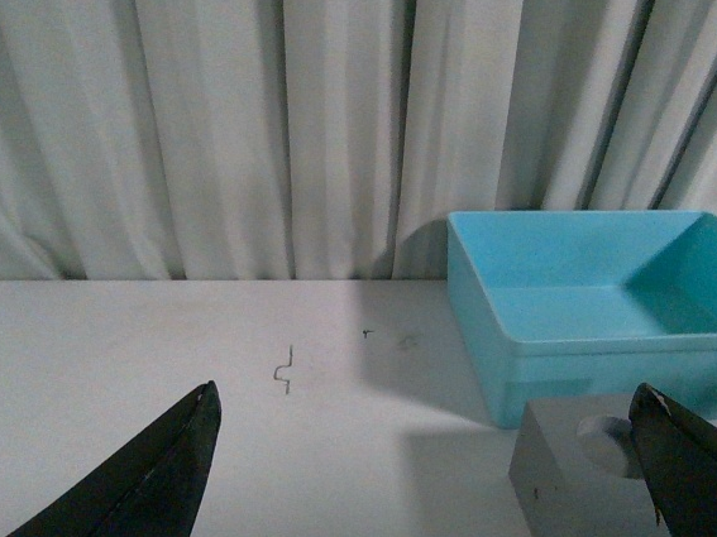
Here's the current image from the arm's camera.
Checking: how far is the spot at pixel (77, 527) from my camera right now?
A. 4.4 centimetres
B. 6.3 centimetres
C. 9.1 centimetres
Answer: B
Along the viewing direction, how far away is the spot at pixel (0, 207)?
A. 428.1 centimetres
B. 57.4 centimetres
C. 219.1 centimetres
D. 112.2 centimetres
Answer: B
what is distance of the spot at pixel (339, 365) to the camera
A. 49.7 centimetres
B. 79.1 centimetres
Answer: A
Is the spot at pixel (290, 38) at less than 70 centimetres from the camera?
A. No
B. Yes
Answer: B
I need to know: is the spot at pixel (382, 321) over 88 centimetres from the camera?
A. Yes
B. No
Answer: B
